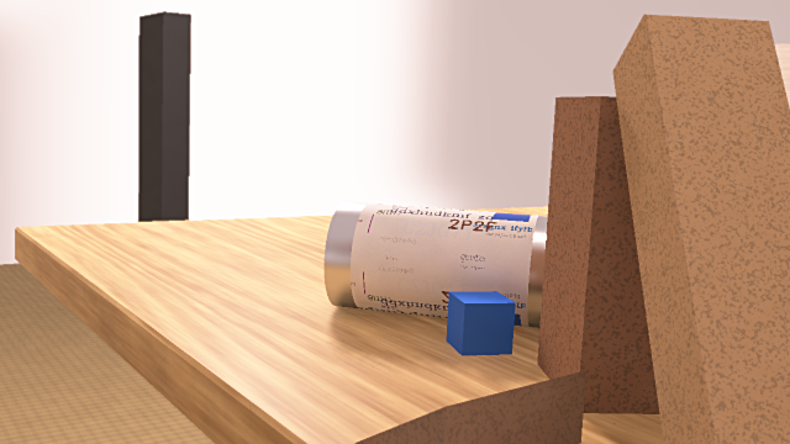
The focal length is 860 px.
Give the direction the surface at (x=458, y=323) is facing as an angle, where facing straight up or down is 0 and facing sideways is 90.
90°.
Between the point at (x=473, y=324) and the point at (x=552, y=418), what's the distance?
0.115 m.
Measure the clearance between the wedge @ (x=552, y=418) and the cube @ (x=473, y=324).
0.068 m.
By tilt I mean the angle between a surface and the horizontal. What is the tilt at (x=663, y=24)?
57°.
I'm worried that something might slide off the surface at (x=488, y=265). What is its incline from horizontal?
78°.
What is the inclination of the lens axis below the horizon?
8°.
